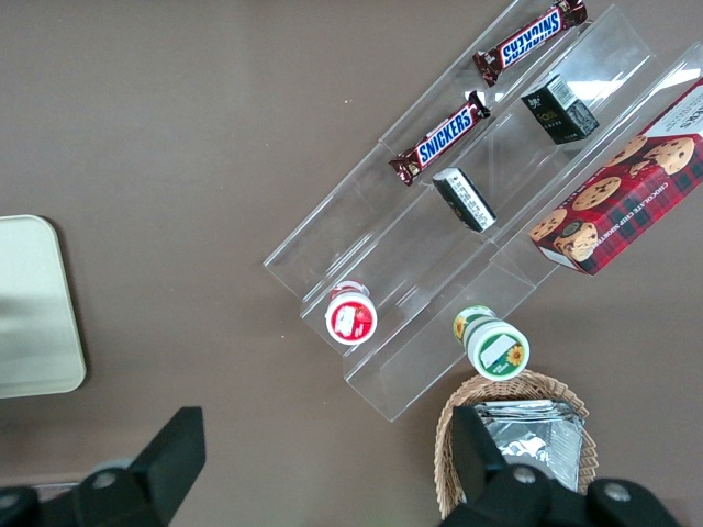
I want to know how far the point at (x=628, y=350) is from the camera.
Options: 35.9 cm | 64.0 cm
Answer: 64.0 cm
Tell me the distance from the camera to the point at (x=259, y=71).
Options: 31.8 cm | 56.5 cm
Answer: 56.5 cm
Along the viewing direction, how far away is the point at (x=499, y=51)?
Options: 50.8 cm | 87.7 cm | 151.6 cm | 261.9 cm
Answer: 50.8 cm
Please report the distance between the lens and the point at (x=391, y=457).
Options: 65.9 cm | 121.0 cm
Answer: 65.9 cm
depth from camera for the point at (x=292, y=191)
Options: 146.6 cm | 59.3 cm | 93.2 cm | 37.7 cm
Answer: 59.3 cm
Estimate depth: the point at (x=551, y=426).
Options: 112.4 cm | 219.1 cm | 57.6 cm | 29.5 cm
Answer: 57.6 cm
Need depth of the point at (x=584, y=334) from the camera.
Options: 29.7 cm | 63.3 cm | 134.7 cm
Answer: 63.3 cm
